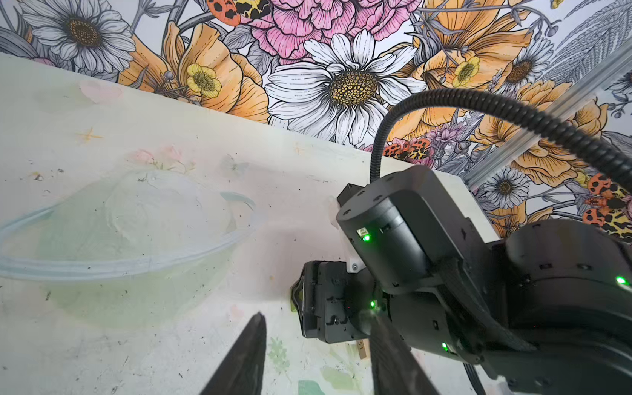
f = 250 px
How far is point (532, 58) from me, looking through this camera?
(A) 542.9 centimeters
(B) 251.5 centimeters
(C) 54.0 centimeters
(D) 116.5 centimeters
C
the depth at point (34, 167)?
(A) 29.9 centimeters
(B) 21.0 centimeters
(C) 14.8 centimeters
A
What's the depth to point (407, 28)?
(A) 63.4 centimeters
(B) 128.3 centimeters
(C) 44.6 centimeters
(D) 90.2 centimeters
C
From point (34, 167), how far is point (532, 58)?
(A) 44.6 centimeters
(B) 173.9 centimeters
(C) 22.6 centimeters
(D) 88.1 centimeters
D
Looking at this photo, what's the depth of point (156, 286)?
(A) 28.7 centimeters
(B) 18.9 centimeters
A
How far from the camera would you say point (524, 211) is?
(A) 48.7 centimeters
(B) 32.6 centimeters
(C) 72.8 centimeters
C
Estimate how far from the lens point (257, 333) is.
(A) 2.7 centimeters
(B) 4.0 centimeters
(C) 8.5 centimeters
(D) 5.8 centimeters
C
